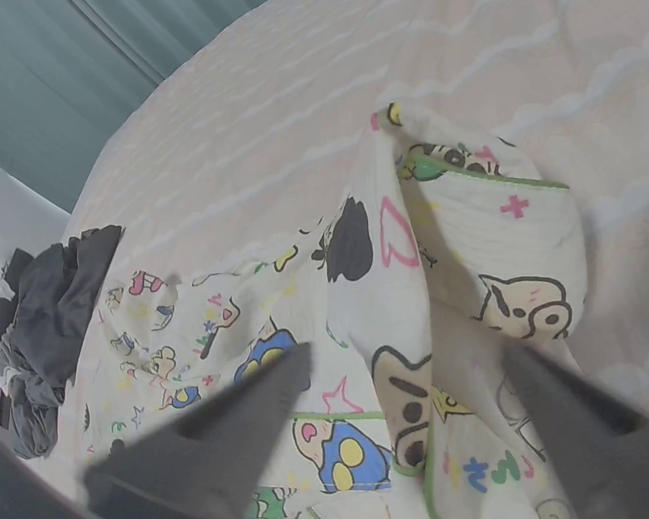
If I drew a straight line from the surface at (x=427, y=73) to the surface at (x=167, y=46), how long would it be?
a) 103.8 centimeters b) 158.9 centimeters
b
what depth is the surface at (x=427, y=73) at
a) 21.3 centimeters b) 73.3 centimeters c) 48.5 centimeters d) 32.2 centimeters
a
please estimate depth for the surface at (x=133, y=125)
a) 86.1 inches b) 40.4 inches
b
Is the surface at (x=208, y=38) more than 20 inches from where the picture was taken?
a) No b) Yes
b
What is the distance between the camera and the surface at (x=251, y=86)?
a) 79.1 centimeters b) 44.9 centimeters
b
